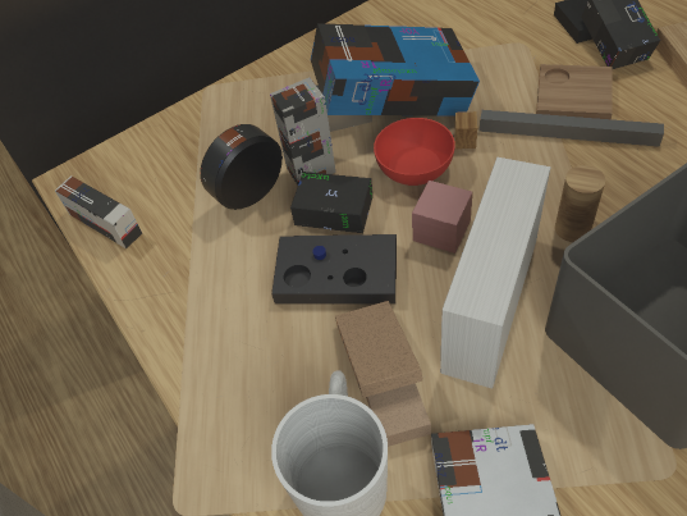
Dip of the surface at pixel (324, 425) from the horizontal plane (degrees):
87
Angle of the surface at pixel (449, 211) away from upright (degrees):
90
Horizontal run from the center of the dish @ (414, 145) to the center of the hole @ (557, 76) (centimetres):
20
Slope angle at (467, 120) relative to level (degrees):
0
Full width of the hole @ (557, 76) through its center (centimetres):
3
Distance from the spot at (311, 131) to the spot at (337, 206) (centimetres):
8
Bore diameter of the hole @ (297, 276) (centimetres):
3
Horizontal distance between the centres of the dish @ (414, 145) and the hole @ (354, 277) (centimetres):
16
